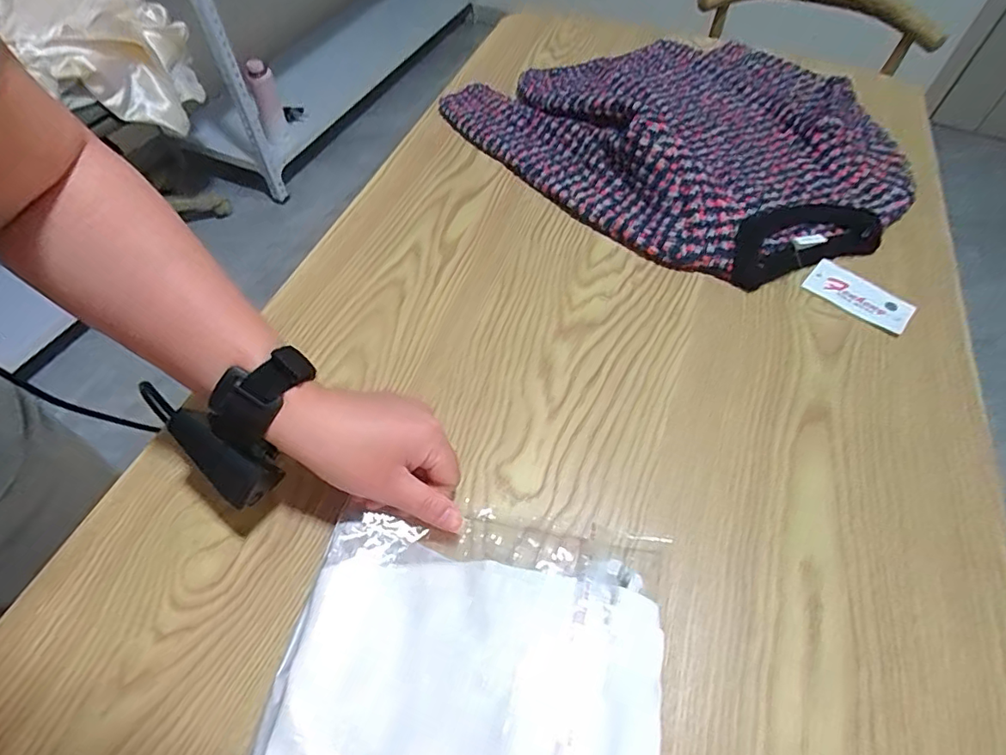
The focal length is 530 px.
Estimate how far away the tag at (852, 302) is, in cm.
49.0
